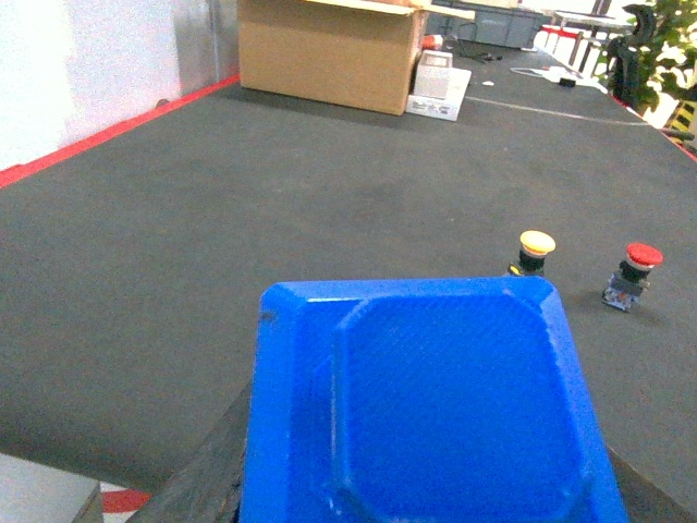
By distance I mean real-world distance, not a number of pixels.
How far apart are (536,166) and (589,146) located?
0.941 ft

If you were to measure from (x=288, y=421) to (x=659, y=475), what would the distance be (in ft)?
1.421

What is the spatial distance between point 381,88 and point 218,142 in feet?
1.563

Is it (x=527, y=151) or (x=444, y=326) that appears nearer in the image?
(x=444, y=326)

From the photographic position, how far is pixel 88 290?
484mm

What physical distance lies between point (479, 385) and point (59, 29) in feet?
3.136

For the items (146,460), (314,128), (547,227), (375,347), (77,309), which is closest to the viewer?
(375,347)

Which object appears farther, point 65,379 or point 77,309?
point 77,309

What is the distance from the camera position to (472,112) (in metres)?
1.302

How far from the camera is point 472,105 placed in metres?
1.378

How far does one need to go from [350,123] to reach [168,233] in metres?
0.625

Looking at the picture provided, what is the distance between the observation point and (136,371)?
1.315ft

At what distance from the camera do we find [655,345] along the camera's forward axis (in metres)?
0.506

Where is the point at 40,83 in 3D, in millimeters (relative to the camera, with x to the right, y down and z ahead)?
(-527, -314, 724)

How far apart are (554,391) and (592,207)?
88.0 cm

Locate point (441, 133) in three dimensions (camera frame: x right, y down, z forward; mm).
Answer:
(205, -349, 1099)

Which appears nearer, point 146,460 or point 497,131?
point 146,460

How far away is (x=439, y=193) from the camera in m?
0.800

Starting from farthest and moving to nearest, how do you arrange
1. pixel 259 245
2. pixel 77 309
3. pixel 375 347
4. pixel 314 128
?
pixel 314 128 → pixel 259 245 → pixel 77 309 → pixel 375 347

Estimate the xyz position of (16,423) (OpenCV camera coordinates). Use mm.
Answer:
(-279, 123, 357)

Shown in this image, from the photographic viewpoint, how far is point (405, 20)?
1.044m

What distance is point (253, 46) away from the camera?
1.142 m

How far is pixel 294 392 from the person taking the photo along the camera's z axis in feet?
0.204
